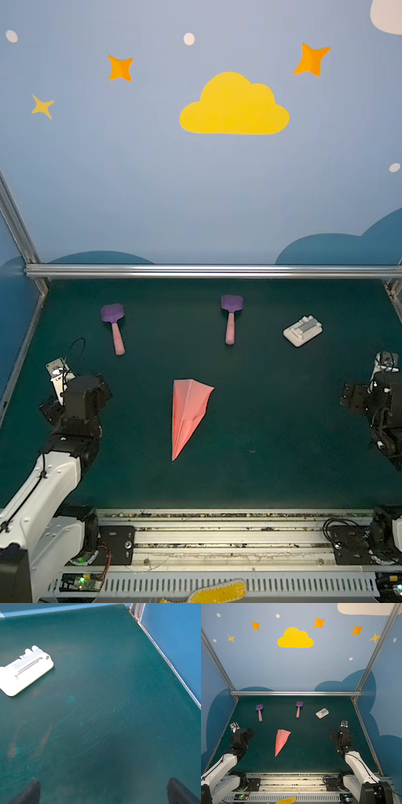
Input: In the camera's picture, would you move the gripper up or down to point at the small white plastic block at 22,671?
Output: Should be up.
Input: How far forward, along the gripper's axis, is the small white plastic block at 22,671 from the tips of the jaws?
Output: 7.7 inches ahead.
Input: distance left right from fingers to the small white plastic block at 22,671?
Output: 5.8 inches to the left or so.
